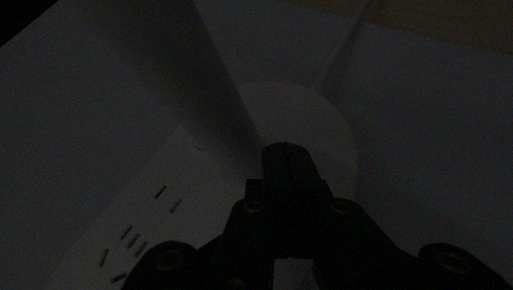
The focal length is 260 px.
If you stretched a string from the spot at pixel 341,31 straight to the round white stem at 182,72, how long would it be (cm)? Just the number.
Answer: 15.9
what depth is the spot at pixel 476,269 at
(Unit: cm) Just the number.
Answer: 5.1
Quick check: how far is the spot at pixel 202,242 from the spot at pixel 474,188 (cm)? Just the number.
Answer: 12.5
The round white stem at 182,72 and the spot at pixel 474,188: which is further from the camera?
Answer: spot at pixel 474,188
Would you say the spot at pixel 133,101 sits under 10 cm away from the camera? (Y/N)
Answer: N.
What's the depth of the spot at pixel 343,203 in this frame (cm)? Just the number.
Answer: 6.9
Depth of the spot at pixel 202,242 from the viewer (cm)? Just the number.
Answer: 11.1
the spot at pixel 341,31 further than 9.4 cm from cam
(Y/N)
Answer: Y.
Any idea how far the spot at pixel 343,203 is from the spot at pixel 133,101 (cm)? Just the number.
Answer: 19.7
